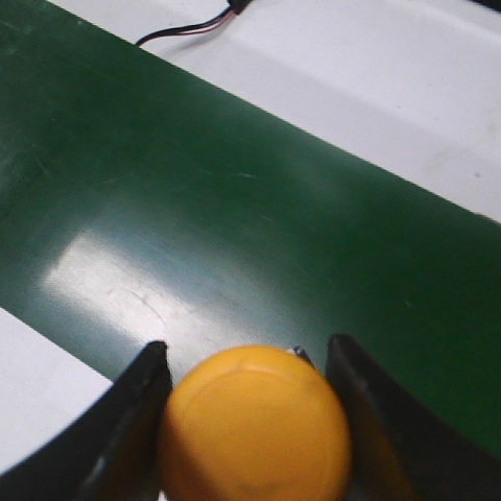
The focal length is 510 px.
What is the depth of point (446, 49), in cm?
34.2
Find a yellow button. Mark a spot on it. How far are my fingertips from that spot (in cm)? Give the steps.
Where the fingertips would meet: at (259, 379), depth ≈ 11.7 cm
Yellow button: at (257, 424), depth ≈ 9.1 cm
Ahead = object depth - fingertip depth = 9.1 - 11.7 = -2.6 cm
Right of the fingertips ≈ -0.1 cm
Down from the fingertips ≈ 0.1 cm
Total distance = sqrt(ahead^2 + right^2 + down^2) = sqrt((-2.6)^2 + (-0.1)^2 + 0.1^2) = 2.6 cm
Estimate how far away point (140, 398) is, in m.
0.09
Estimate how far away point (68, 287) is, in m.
0.24
